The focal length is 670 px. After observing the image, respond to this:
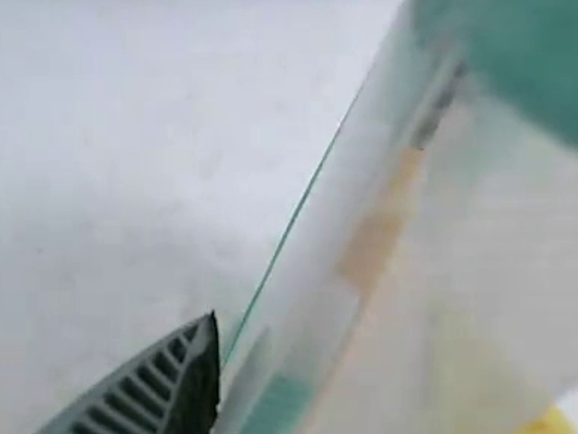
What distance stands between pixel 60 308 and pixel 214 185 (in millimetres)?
89

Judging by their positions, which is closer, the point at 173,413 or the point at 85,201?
the point at 173,413

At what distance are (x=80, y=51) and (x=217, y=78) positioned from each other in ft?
0.244

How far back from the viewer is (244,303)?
10.56 inches

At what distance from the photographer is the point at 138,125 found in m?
0.323

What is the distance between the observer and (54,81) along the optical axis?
33.5 cm

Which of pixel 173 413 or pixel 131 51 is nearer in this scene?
pixel 173 413

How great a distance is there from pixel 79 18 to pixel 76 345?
0.671ft

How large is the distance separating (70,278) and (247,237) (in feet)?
0.246

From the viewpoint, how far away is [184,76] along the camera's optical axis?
1.153 feet

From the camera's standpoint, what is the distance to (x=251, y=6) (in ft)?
1.318

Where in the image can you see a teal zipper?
(486, 257)

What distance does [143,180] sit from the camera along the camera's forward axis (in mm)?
302

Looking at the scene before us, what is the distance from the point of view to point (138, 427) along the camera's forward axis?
99 mm

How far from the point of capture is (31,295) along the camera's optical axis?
0.256m

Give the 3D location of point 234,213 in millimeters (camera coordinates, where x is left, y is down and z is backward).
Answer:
(25, -2, -298)

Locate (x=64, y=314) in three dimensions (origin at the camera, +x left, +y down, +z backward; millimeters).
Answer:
(85, 37, -253)

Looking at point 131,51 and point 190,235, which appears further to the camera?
point 131,51
